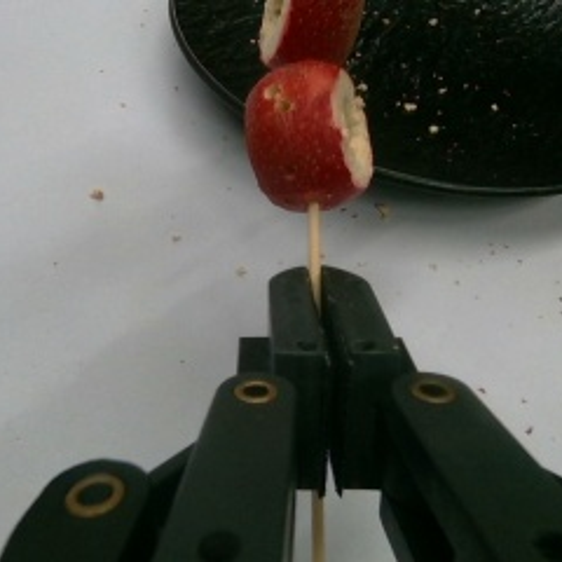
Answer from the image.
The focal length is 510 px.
The real-world width of the red hawthorn-like fruit located at <307, 146> is close to 0.022 m.
Ranking the red hawthorn-like fruit located at <307, 146> and the dark round plate by depth, the farther comes out as the dark round plate.
